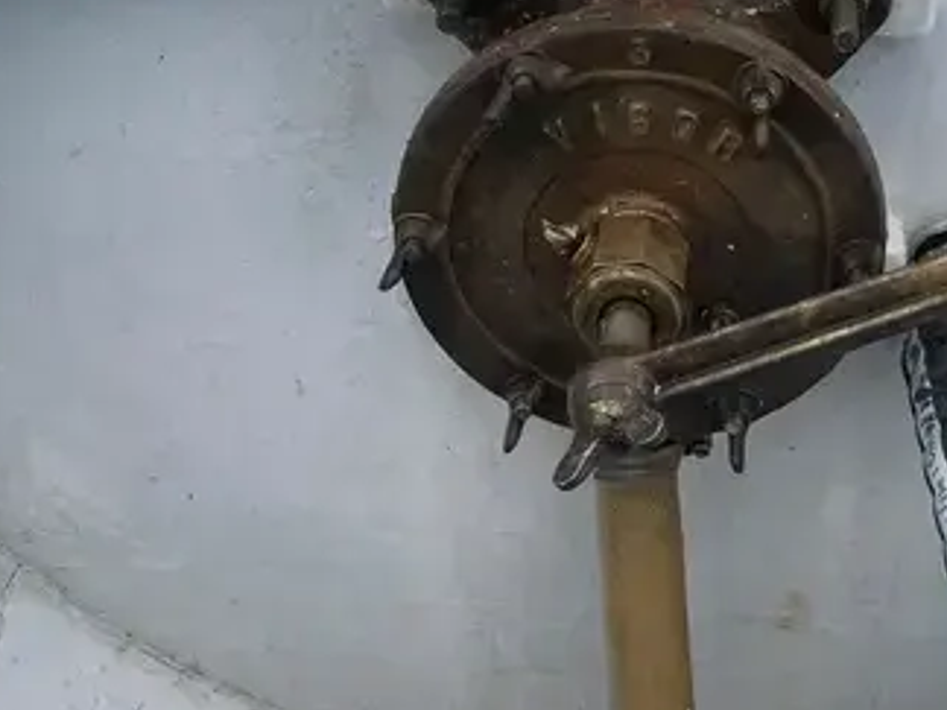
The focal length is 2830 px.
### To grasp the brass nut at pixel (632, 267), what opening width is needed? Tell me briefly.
Probably around 4.6 cm.

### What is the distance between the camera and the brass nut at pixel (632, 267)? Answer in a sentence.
It's 116.5 cm away.

